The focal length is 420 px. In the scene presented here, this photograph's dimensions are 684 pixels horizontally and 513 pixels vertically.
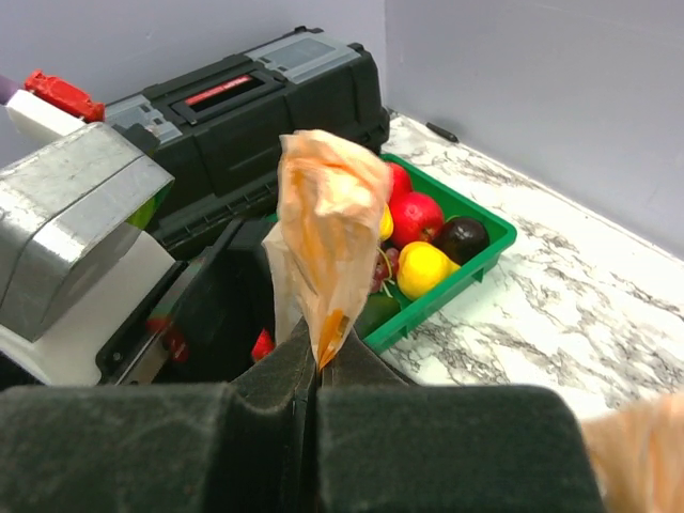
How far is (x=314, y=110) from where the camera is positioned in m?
0.529

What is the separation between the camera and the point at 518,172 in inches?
26.71

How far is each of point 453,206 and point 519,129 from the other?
197 mm

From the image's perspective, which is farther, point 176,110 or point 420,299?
point 176,110

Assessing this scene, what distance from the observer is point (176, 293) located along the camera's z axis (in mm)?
148

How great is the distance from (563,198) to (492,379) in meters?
0.331

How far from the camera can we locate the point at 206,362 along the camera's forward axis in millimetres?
156

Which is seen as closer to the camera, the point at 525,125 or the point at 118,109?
the point at 118,109

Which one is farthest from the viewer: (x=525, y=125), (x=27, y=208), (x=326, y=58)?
(x=525, y=125)

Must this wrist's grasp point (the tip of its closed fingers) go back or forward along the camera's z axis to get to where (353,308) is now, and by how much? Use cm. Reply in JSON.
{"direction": "back", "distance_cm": 5.9}

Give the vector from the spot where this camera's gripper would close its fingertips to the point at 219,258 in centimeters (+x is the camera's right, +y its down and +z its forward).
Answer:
(-4.2, -2.0, 1.3)

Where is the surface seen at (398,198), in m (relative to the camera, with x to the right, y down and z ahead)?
(0.071, -0.080, 0.557)

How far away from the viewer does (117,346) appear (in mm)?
138

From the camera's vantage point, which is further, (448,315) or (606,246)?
(606,246)

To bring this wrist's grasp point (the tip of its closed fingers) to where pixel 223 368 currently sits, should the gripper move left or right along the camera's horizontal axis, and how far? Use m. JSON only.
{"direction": "left", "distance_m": 0.042}

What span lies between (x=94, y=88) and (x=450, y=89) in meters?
0.544

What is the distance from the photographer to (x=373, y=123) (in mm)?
590

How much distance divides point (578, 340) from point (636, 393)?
0.240 ft

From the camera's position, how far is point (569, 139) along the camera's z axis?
1.921 ft

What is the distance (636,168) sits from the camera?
52.8 cm

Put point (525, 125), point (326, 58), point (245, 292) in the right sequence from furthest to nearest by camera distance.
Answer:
1. point (525, 125)
2. point (326, 58)
3. point (245, 292)

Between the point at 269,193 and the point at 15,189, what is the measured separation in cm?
44.0

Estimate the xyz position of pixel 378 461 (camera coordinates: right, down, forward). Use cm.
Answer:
(0.2, 1.5, 3.0)

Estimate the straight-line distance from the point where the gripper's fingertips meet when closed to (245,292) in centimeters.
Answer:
4.4

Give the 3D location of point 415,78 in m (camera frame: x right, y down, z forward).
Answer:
(0.131, -0.335, 0.777)

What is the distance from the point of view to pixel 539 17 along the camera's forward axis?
53.3cm

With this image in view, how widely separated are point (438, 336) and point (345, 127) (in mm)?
300
